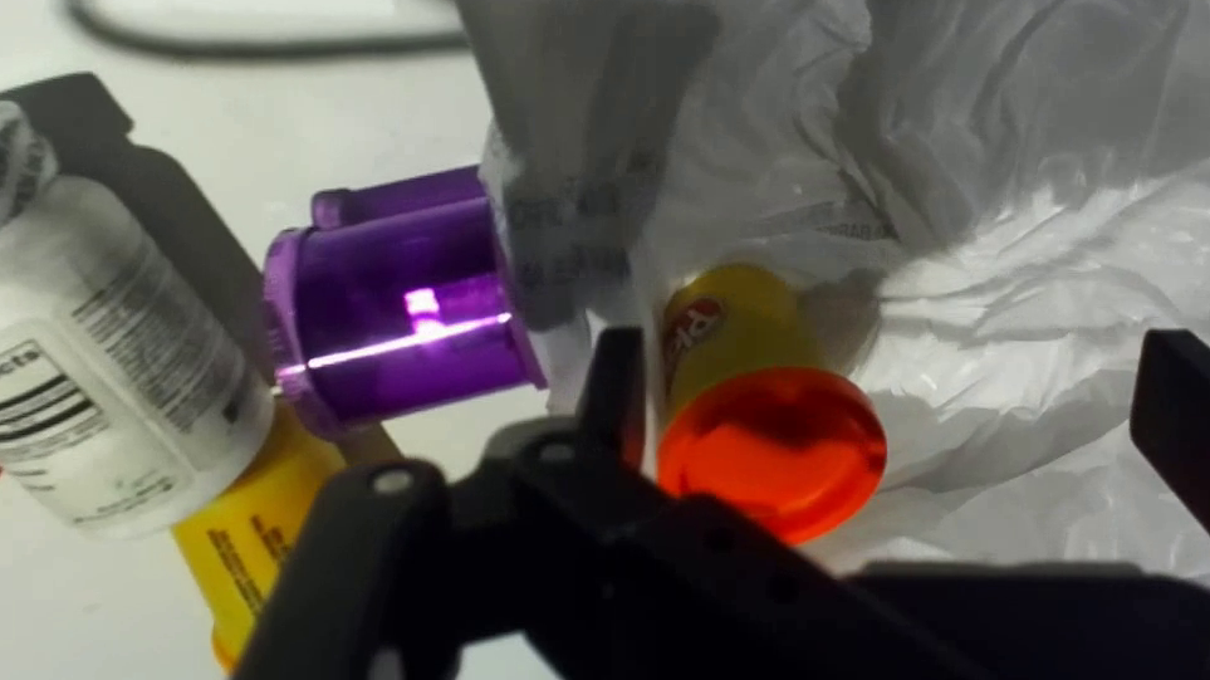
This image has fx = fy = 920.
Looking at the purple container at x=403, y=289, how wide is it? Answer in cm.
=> Probably around 4.6 cm.
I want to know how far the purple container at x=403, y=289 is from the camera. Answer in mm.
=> 186 mm from the camera.
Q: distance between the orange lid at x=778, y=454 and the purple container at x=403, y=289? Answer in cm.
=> About 8.6 cm apart.
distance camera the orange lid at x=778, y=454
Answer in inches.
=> Maybe 7.9 in.
